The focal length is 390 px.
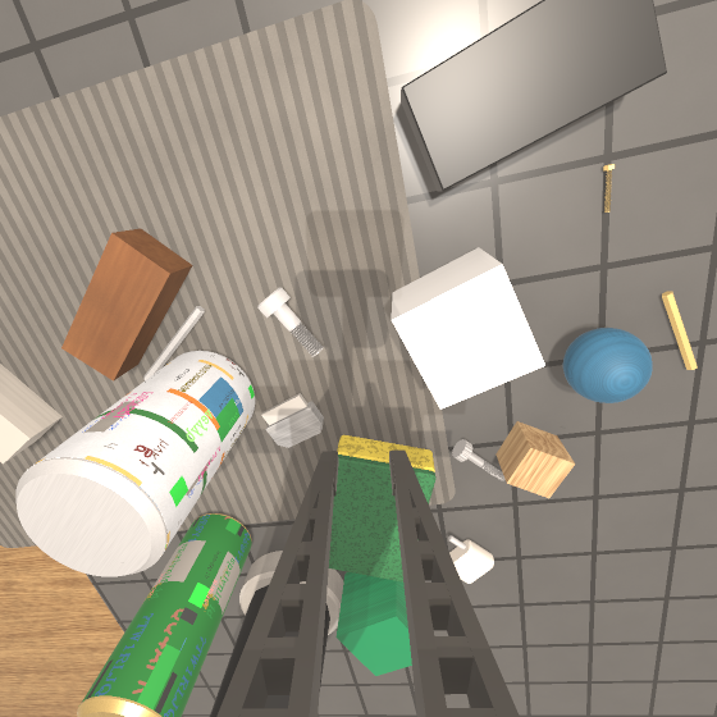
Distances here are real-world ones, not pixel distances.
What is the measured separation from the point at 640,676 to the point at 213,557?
0.400 meters

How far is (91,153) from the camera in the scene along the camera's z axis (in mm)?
220

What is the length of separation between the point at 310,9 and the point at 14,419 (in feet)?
1.022

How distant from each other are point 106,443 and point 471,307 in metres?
0.170

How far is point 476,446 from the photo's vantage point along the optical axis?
27.6 cm

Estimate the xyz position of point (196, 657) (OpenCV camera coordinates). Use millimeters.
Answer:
(-98, 182, 237)

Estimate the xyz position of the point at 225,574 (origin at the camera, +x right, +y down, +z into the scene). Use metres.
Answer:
(-0.096, 0.156, 0.282)

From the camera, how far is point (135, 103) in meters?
0.208

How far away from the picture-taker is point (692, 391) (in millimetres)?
245

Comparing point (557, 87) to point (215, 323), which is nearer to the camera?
point (557, 87)

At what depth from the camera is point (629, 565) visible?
306 millimetres

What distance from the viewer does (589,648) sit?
0.349m

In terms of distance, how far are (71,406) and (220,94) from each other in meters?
0.243

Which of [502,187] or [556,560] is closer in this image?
[502,187]

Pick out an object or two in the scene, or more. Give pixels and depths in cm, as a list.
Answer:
- sponge (371,507): 26.5 cm
- ball (607,365): 20.3 cm
- can (136,467): 16.2 cm
- plug (293,421): 26.7 cm
- cube (465,328): 18.3 cm
- bolt (290,320): 23.4 cm

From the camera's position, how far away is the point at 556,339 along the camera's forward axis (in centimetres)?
24.0

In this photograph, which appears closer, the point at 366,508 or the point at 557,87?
the point at 557,87

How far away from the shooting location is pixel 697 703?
1.197 feet
